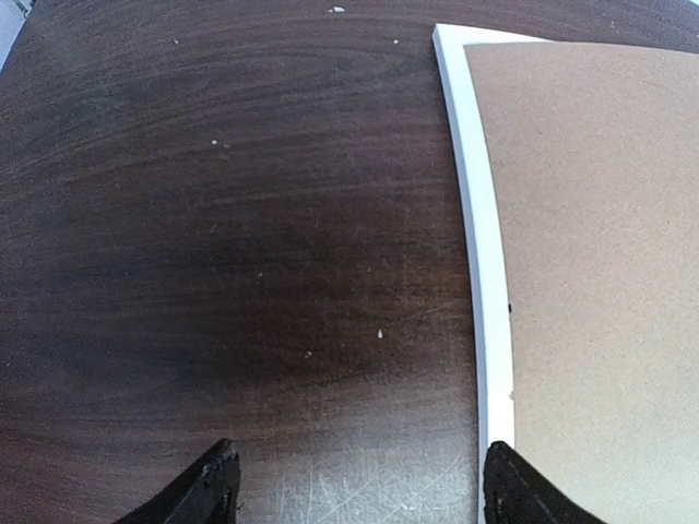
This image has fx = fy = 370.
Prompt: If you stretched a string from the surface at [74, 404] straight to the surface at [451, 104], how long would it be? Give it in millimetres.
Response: 306 millimeters

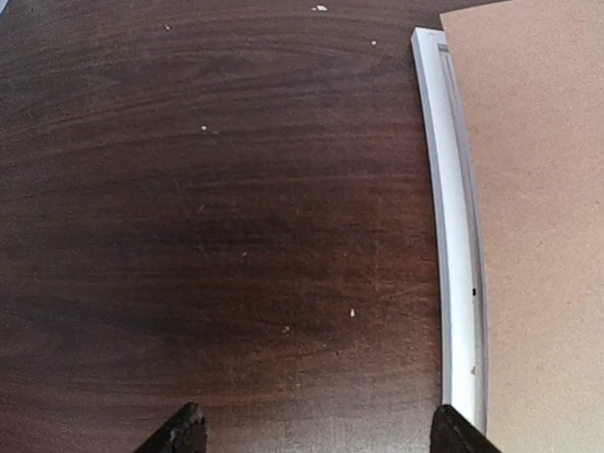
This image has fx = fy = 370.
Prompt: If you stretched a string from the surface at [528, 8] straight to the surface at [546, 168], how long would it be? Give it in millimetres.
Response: 117 millimeters

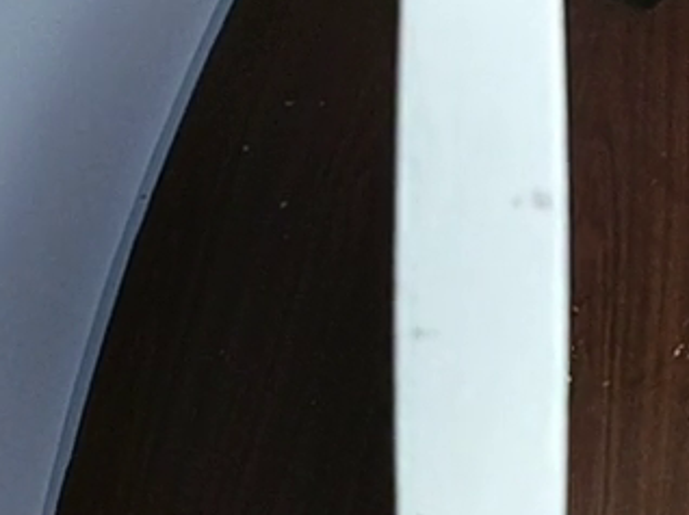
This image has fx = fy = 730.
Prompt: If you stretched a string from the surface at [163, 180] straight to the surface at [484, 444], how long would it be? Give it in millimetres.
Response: 681 millimeters

